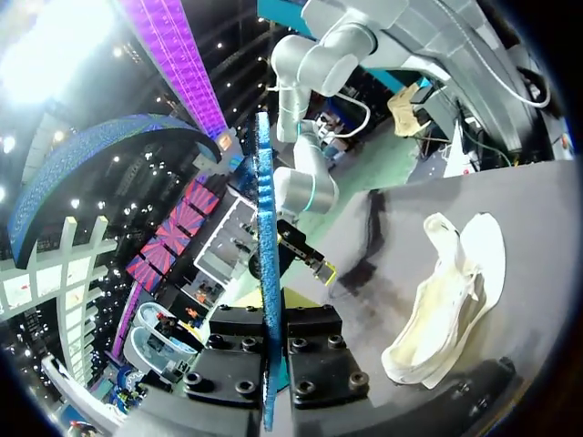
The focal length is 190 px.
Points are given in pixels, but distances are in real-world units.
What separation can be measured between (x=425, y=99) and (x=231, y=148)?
658.0 centimetres

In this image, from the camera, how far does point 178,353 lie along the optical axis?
426.5 centimetres

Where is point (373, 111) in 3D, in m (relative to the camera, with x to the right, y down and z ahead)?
(2.292, -2.748, 4.047)

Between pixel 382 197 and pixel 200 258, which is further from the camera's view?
pixel 200 258

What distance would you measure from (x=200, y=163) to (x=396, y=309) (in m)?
7.090

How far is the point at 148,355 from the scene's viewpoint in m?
4.045

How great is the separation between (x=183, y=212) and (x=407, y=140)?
667.9 centimetres

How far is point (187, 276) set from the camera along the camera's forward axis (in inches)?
235.05

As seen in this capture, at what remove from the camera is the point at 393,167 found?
2381mm

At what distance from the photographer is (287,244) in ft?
1.015

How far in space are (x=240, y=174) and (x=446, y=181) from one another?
21.718 ft

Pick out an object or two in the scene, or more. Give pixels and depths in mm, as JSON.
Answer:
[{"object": "insole", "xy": [266, 228], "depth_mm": 81}]

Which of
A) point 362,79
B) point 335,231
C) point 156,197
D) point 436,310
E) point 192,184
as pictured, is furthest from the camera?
point 192,184

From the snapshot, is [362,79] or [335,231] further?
[362,79]

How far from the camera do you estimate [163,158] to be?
474.5 centimetres

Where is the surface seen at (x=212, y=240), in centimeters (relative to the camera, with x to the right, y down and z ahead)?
(-246.2, 77.5, 623.3)

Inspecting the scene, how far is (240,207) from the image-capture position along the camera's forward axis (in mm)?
6473

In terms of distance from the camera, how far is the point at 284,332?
0.255ft
